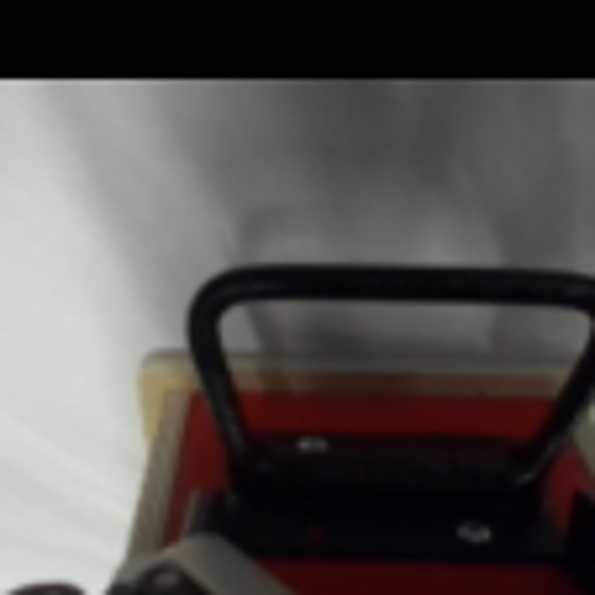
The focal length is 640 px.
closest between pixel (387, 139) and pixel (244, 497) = pixel (244, 497)
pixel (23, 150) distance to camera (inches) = 7.0
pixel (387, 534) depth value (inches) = 5.6
